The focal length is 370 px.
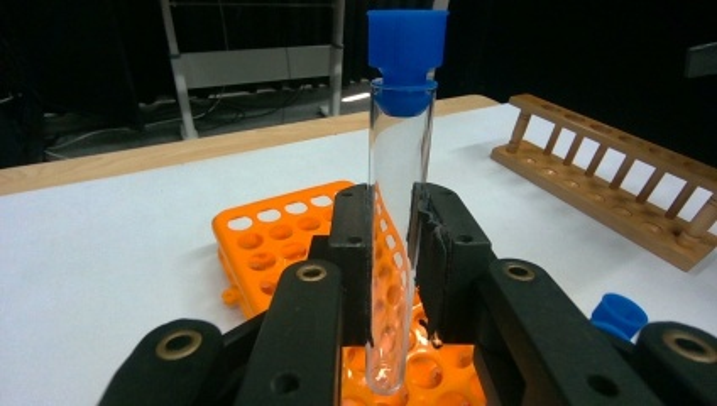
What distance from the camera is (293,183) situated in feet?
1.327

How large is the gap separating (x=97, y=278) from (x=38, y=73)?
6.010 ft

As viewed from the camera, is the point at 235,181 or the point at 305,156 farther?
the point at 305,156

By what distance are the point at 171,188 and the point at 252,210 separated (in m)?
0.147

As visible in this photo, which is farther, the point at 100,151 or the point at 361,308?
the point at 100,151

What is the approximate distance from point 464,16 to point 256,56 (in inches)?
36.37

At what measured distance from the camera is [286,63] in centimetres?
177.3

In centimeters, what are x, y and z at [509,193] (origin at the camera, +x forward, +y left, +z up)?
(42.6, -17.6, 1.2)

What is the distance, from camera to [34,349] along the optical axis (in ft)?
0.753

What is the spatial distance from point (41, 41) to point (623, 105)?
2066mm

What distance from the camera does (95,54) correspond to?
4.577 ft

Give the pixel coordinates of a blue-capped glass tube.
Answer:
[401, 210]

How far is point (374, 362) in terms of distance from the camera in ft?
0.332

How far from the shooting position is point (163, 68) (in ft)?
6.389

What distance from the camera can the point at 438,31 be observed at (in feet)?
0.219

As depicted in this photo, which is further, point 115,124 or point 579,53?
point 115,124

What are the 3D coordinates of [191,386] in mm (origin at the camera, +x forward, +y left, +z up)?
(49, 23, -25)

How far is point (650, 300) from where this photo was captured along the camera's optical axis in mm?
309
